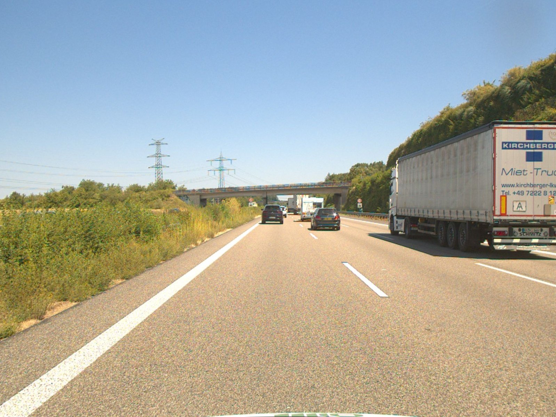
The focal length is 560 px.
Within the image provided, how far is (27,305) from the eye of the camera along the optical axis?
8085mm

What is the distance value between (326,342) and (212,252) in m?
12.6

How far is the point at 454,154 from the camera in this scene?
68.6 ft

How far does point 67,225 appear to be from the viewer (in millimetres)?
12078

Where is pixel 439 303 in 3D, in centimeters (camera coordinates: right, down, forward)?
(259, 145, 898)

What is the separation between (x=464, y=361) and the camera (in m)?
5.60

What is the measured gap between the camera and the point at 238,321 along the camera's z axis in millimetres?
7492

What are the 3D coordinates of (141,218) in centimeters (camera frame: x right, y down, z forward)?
(-422, 30, 1752)

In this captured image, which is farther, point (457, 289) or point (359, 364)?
point (457, 289)

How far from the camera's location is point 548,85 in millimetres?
46424

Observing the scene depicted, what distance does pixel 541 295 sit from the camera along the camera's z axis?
32.1 ft

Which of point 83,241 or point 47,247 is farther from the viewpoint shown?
point 83,241

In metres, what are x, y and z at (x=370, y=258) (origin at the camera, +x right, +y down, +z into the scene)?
(2.81, 1.43, 16.91)

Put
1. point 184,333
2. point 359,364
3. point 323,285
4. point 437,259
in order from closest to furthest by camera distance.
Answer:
point 359,364 → point 184,333 → point 323,285 → point 437,259

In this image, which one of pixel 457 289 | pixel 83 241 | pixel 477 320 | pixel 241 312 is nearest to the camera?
pixel 477 320

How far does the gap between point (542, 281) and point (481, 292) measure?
226 centimetres

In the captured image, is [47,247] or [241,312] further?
[47,247]

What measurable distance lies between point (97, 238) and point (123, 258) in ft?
4.86

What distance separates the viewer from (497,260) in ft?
53.1

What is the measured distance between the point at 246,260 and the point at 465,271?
5957 mm

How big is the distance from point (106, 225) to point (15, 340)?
7913mm

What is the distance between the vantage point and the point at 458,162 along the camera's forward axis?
20422 millimetres

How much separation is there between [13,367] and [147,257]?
29.0 ft
